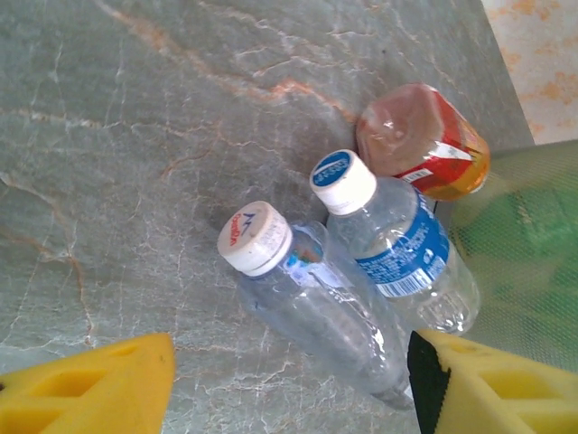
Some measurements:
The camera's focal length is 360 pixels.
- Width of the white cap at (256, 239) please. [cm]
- The width across the white cap at (256, 239) works out to 3.1 centimeters.
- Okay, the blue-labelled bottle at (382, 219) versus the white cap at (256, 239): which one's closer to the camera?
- From the camera's viewpoint, the closer of the blue-labelled bottle at (382, 219) and the white cap at (256, 239) is the white cap.
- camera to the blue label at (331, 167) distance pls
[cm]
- Measured from the camera, the blue label at (331, 167) is 19.0 centimeters away.
